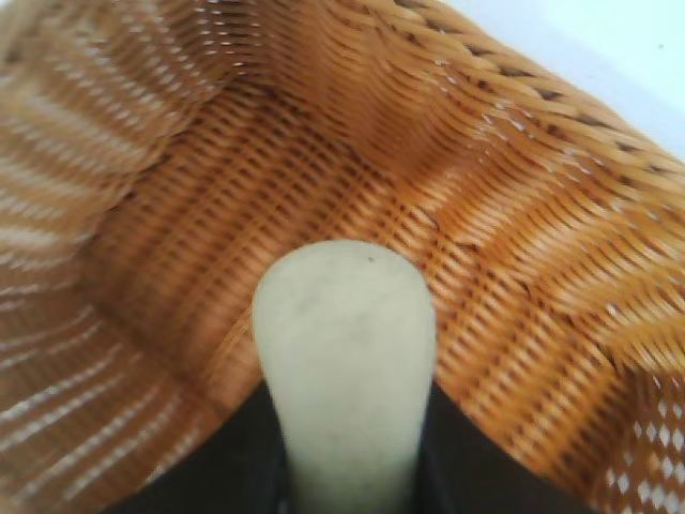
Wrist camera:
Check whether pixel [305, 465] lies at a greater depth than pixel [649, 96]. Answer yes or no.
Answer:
No
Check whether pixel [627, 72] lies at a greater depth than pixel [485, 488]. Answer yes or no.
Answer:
Yes
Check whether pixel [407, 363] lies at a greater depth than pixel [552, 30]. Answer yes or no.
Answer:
No
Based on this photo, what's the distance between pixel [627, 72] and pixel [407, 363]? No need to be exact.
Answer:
About 254 mm
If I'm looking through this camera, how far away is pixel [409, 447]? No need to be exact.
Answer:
About 81 mm
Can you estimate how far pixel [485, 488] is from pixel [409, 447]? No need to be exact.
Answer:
About 15 mm
